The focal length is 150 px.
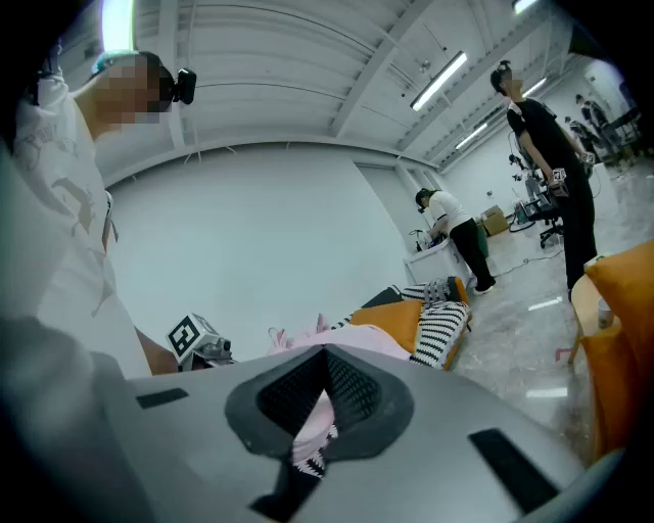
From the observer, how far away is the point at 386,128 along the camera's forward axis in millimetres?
1940

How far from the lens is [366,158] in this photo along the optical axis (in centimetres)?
213.7

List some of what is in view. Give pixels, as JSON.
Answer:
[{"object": "cloth", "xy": [300, 340]}]

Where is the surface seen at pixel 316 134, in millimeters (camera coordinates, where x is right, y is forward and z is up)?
(-108, 1524, 1582)

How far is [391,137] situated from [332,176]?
182.0cm

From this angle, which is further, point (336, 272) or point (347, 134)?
point (347, 134)

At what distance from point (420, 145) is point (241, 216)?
12.765 feet

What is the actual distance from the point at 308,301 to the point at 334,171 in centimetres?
150.9

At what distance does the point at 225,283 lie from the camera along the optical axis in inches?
36.00

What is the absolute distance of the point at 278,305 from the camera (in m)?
1.02

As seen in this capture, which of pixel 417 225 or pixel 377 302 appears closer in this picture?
pixel 377 302

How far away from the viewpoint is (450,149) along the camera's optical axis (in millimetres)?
2929

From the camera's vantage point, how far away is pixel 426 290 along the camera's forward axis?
1.14 metres

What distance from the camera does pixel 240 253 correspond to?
1006 mm

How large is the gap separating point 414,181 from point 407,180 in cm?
14.8

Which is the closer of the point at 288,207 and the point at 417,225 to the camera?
the point at 288,207

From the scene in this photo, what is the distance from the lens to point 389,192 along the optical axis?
2.32 meters

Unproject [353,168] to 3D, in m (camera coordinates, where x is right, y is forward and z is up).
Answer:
(0.369, 1.839, 1.307)
